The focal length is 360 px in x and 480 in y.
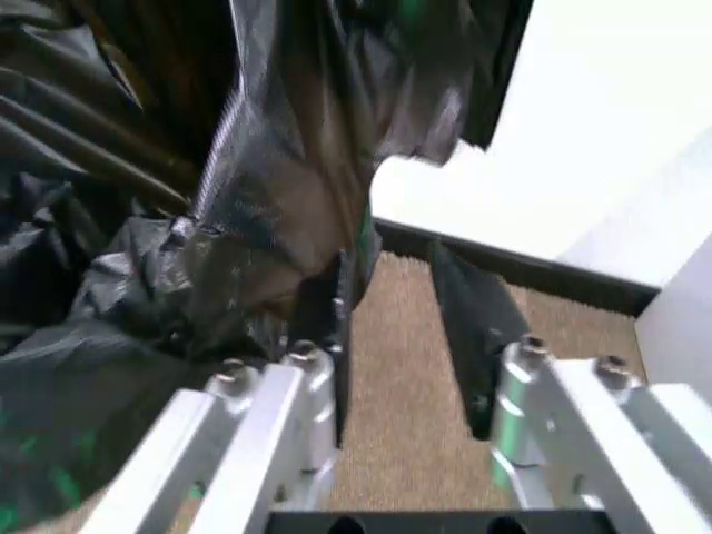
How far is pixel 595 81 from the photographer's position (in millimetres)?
401

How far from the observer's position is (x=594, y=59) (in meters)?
0.388

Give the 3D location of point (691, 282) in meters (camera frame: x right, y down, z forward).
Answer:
(0.468, 0.011, 0.487)

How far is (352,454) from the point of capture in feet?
1.521

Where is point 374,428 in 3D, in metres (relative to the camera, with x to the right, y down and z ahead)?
(0.032, 0.157, 0.481)

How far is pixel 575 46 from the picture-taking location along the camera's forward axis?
38.5cm

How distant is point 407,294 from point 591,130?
29.7cm

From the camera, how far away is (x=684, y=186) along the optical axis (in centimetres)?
44.4

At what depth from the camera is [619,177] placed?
0.458 meters

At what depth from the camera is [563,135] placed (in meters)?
0.444

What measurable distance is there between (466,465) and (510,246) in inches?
10.27

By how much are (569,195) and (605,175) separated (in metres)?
0.045

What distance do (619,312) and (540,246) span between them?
169 millimetres

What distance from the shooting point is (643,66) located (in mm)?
381

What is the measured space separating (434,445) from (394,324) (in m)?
0.149

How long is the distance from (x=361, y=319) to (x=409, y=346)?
0.081 meters

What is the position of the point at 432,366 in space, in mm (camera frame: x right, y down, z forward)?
(120, 105, 529)

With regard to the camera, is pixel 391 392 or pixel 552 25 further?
pixel 391 392

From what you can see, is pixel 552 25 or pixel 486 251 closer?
pixel 552 25

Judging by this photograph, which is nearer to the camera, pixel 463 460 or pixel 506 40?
pixel 506 40

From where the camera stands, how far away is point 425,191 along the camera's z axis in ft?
1.786
